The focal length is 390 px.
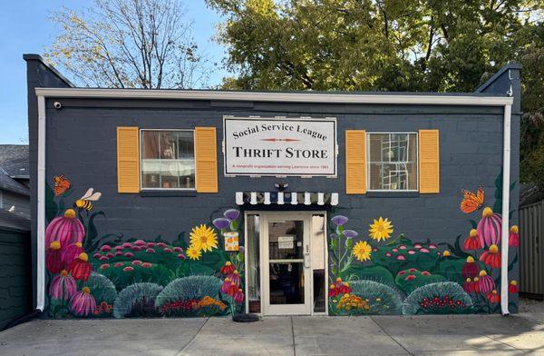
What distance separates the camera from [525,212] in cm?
922

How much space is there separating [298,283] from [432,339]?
2507 millimetres

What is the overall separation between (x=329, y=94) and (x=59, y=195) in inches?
213

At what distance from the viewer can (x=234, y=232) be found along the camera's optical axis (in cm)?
745

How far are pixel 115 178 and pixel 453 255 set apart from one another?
6.64m

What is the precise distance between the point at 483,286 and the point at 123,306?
686 cm

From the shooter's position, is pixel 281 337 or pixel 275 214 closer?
pixel 281 337

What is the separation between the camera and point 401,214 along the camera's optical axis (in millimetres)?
7648

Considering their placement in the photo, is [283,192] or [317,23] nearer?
[283,192]

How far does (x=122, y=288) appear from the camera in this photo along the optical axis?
287 inches

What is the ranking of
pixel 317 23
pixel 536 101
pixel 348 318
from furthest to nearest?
pixel 317 23 → pixel 536 101 → pixel 348 318

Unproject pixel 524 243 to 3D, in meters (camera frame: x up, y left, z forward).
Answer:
(-1.52, -5.86, 9.13)

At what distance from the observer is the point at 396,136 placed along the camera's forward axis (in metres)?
7.77

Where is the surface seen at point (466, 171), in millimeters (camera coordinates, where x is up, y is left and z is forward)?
(134, -3820, 7734)

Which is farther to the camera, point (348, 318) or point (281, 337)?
point (348, 318)

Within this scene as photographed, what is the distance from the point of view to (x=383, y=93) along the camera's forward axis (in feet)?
25.1

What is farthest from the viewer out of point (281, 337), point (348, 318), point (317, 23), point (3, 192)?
point (317, 23)

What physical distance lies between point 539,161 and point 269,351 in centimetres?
842

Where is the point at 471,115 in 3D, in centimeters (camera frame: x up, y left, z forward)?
(122, -394, 777)

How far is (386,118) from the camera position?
7.72 m

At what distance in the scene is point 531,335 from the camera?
20.6 feet

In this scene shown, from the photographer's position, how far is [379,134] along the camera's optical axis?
305 inches

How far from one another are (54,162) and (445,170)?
7473mm
